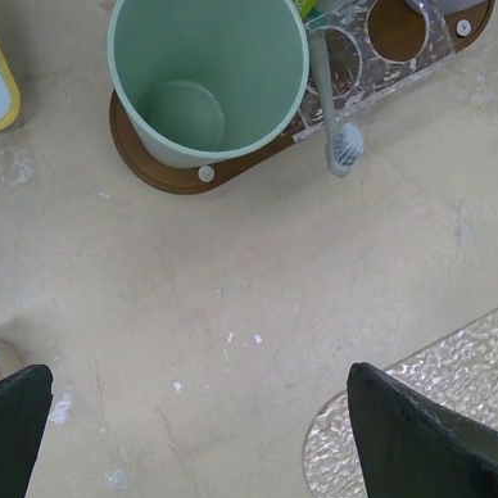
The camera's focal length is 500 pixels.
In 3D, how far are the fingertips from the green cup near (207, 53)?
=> 21.4 cm, roughly.
